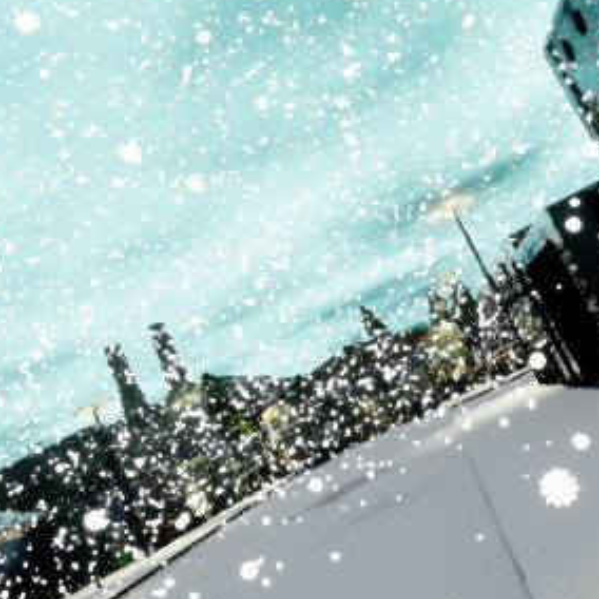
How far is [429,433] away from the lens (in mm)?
38425

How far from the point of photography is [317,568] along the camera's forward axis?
1486cm

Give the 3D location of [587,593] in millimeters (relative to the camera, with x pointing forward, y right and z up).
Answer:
(5990, 2597, -2623)

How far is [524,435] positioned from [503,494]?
648 centimetres

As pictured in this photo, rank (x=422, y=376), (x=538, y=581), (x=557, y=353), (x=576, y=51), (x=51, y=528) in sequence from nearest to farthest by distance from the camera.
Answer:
(x=538, y=581)
(x=557, y=353)
(x=576, y=51)
(x=51, y=528)
(x=422, y=376)

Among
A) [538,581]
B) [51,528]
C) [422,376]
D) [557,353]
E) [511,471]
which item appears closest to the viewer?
[538,581]

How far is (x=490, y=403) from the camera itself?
34.6 m

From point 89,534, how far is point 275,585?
1599 inches

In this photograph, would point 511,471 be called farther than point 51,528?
No

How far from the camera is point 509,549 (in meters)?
9.12

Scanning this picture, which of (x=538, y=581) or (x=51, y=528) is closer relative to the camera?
(x=538, y=581)

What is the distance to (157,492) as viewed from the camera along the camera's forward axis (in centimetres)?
5876

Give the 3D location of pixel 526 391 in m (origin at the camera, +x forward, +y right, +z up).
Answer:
(31.66, 10.90, -4.32)

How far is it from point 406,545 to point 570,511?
15.7 feet

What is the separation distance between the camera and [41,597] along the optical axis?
38292 millimetres

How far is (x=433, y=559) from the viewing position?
35.6ft

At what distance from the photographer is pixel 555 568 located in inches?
272

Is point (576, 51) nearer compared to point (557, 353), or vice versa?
point (557, 353)

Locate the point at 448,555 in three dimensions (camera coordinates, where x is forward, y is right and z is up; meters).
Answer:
(10.69, 2.39, -4.02)

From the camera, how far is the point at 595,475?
9.92 meters

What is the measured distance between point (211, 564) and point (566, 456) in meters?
16.8

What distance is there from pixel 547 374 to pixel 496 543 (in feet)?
70.4

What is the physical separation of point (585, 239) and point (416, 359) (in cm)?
6099
